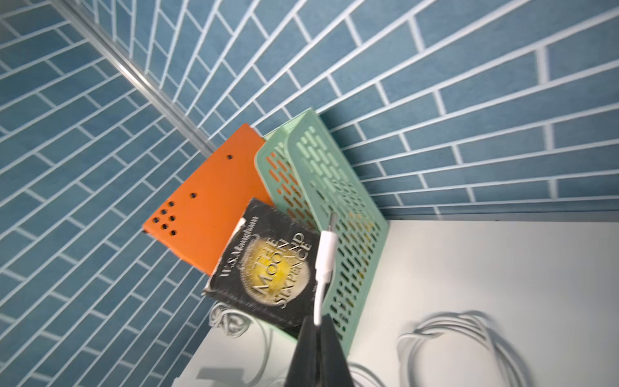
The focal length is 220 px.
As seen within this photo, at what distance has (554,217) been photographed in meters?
0.300

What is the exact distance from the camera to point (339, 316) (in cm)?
34.1

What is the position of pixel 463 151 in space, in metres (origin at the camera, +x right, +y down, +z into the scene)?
(0.217, -0.064, 0.310)

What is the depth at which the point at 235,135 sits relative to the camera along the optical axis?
1.275ft

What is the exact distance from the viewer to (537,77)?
0.217 m

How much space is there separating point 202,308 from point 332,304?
1.621 feet

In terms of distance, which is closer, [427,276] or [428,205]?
[427,276]

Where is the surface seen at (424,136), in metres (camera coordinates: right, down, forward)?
(0.168, -0.087, 0.323)

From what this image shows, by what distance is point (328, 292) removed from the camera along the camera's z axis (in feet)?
1.054

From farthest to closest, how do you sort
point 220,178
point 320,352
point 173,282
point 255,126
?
1. point 173,282
2. point 255,126
3. point 220,178
4. point 320,352

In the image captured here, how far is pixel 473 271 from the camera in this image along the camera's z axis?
312mm

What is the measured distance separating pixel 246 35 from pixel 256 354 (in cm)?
54.2

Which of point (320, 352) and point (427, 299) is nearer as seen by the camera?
point (320, 352)

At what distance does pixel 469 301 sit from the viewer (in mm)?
291

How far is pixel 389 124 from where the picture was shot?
0.337m

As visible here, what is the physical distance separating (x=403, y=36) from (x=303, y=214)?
277 mm

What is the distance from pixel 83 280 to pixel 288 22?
2.123 feet

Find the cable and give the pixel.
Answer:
[326,250]
